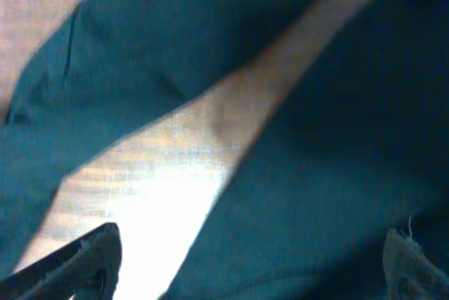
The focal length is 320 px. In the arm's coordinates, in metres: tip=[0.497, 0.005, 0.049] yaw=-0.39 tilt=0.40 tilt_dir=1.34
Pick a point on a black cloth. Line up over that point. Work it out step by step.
Black cloth: pixel (416, 128)
Spot straight below the gripper: (260, 203)
Error right in the image ≈ 0.071 m
Error up in the image ≈ 0.037 m
Image right, in the arm's axes = (cos(yaw), sin(yaw)) = (cos(-0.39), sin(-0.39)) = (0.925, -0.380)
Image up, in the arm's axes = (-sin(yaw), cos(yaw)) = (0.380, 0.925)
Move = error right × image right + error up × image up = 0.071 × (0.925, -0.380) + 0.037 × (0.380, 0.925) = (0.080, 0.007) m
Target = tip + move = (0.497, 0.005) + (0.080, 0.007) = (0.577, 0.012) m
Length of the move = √(0.080² + 0.007²) = 0.080 m
Lined up already (within 0.02 m)? 0.080 ≥ 0.02, so no
